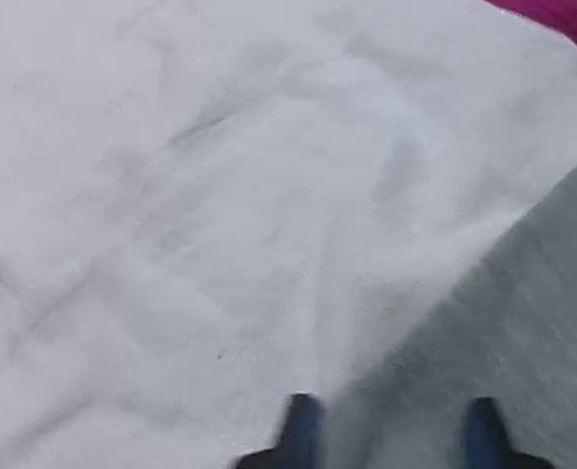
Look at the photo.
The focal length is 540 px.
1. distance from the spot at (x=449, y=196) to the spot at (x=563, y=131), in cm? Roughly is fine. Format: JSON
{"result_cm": 4}
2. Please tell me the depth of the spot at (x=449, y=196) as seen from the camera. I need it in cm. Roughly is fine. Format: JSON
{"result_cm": 13}
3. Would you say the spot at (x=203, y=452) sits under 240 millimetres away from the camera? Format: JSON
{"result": true}
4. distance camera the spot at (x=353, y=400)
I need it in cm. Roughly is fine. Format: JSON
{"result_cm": 11}
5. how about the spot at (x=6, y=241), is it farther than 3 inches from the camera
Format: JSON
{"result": true}
